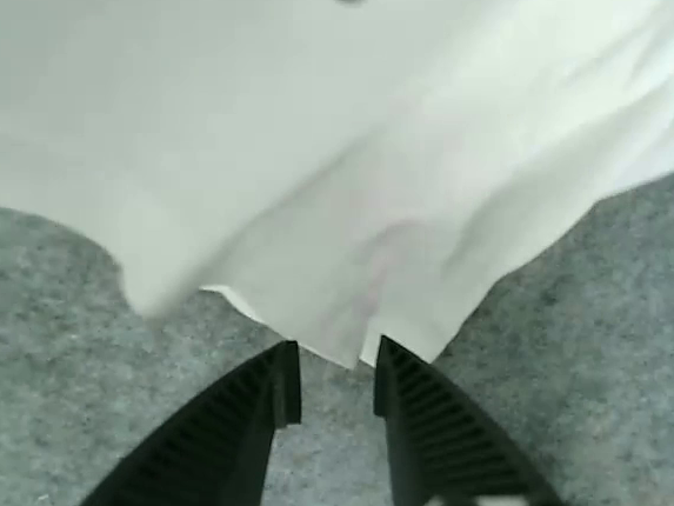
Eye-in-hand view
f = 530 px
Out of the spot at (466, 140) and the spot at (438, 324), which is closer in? The spot at (466, 140) is the nearer one.
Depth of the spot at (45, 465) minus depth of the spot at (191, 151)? 4.8 centimeters.
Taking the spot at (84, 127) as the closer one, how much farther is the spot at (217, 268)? Close to 2.3 centimeters.
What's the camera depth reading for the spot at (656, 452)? I'd say 21.0 centimeters.
